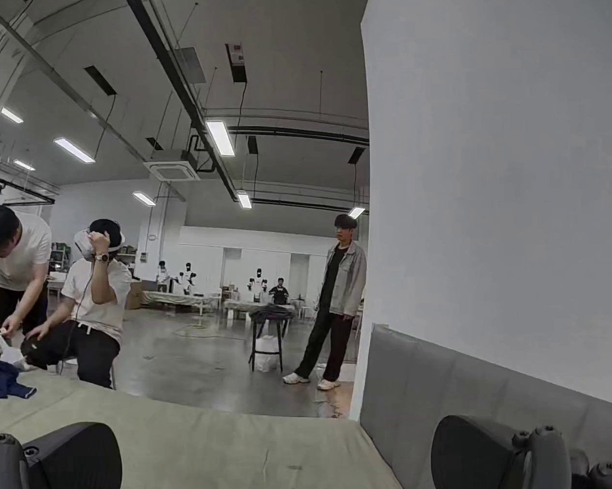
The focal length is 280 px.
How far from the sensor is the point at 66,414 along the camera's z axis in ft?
1.72

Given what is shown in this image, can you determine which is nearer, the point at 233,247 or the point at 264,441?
the point at 264,441

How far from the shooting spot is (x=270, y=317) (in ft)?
9.77

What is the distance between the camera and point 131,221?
8.67 metres

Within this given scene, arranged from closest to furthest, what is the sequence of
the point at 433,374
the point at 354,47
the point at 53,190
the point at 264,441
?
the point at 433,374, the point at 264,441, the point at 354,47, the point at 53,190

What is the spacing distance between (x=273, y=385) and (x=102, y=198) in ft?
33.33

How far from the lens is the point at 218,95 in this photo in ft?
19.13

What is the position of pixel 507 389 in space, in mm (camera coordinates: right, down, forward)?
(329, 209, 322)

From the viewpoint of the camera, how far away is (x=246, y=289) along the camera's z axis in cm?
834.3

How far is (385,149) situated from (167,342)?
12.606 ft

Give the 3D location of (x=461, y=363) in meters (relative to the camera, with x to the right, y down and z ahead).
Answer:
(0.314, 0.220, 0.460)

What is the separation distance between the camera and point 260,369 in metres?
2.88

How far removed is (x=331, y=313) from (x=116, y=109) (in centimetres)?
752.8

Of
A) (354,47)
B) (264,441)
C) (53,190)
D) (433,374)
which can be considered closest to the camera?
(433,374)

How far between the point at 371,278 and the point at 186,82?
4.11m

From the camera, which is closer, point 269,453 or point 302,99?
point 269,453

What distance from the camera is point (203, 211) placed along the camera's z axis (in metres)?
8.76

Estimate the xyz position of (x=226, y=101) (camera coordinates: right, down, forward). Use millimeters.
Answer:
(-1824, -3566, 6089)

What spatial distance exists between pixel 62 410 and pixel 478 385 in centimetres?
114.3

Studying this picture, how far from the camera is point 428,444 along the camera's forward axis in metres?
0.46

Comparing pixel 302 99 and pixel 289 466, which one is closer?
pixel 289 466

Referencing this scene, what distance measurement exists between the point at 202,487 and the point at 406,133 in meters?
1.38

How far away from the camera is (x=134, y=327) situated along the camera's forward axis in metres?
4.27
